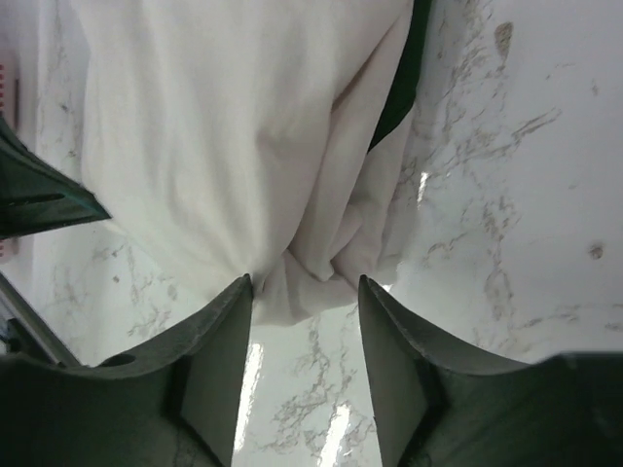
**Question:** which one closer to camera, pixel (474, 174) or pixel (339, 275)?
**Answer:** Pixel (474, 174).

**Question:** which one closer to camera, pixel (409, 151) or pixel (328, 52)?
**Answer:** Pixel (328, 52).

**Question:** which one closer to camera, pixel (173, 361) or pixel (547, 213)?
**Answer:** Pixel (173, 361).

